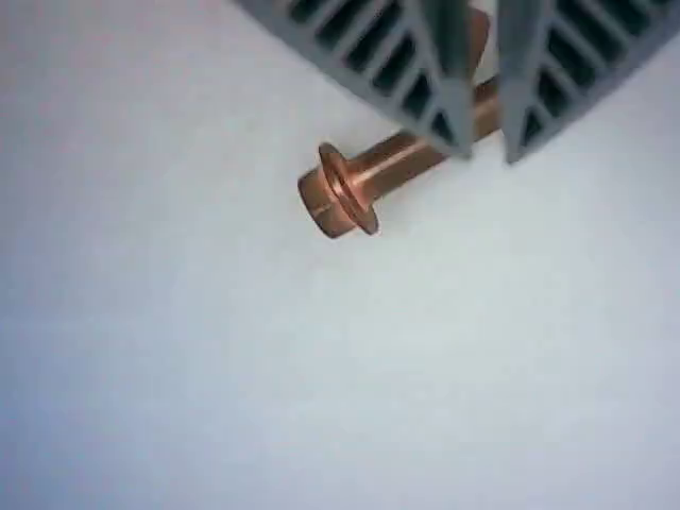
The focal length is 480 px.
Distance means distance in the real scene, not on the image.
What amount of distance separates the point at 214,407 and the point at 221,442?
0.015 metres

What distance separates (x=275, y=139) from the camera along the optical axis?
0.270 m

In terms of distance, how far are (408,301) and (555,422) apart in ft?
0.245

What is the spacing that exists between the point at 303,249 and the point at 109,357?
10.0 centimetres

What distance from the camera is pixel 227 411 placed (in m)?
0.201

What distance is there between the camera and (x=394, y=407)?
7.72 inches

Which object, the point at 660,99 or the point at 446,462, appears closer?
the point at 446,462

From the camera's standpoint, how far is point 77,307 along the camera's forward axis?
9.08 inches

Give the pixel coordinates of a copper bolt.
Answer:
(366,183)

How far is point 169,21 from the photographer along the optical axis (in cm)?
31.3

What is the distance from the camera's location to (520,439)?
0.186 metres

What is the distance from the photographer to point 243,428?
0.197 meters

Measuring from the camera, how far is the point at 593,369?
196 mm

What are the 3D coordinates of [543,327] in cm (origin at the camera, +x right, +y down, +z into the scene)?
(8.7, 3.1, 20.6)

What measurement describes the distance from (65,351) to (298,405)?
111 mm

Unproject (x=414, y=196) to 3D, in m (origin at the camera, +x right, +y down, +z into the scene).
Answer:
(0.038, -0.030, 0.244)
